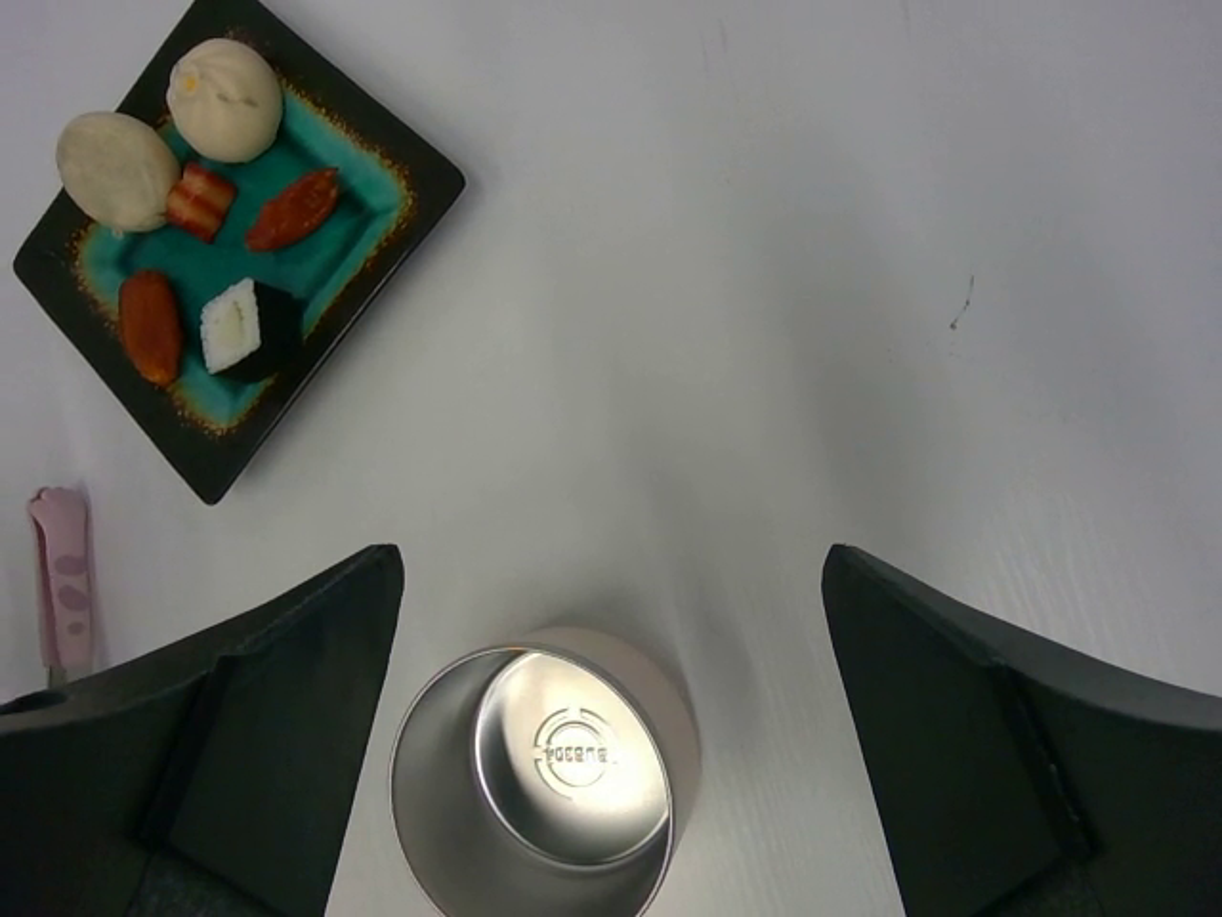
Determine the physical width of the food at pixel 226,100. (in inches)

2.2 in

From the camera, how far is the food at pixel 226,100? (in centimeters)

36.5 cm

